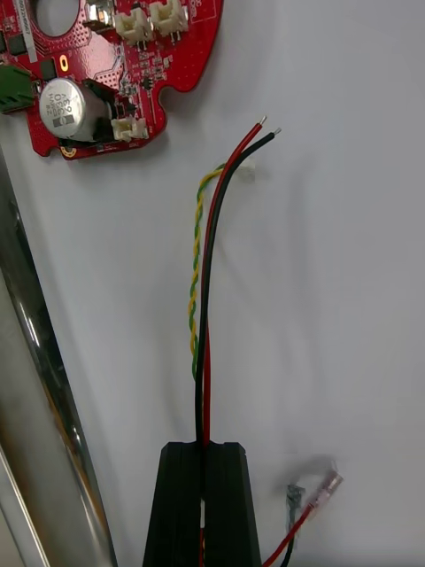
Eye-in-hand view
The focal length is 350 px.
Input: What's the depth of the round red circuit board at pixel (98, 62) in this frame? In meters, please. Just the number.
Output: 0.107
Input: How far back from the lens is the point at (138, 555)? In meters, please. Just the number.
Output: 0.169
Input: how far apart the point at (168, 93) and the round red circuit board at pixel (98, 62)
In meters, please. Just the number.
Output: 0.023
Input: Depth to the point at (96, 298), please. In meters, please. Just the number.
Output: 0.138
Input: How far is the point at (168, 93) from where the picture was taken? In meters, please. Just the number.
Output: 0.116
Input: Check whether the distance from the camera to the point at (138, 213) exceeds 0.19 m. Answer yes or no.
Output: No.
Input: Quick one: depth of the point at (288, 138)? In meters, please. Just the number.
Output: 0.116
Input: Does the point at (220, 334) or the point at (218, 46) sit farther from the camera?
Output: point at (220, 334)
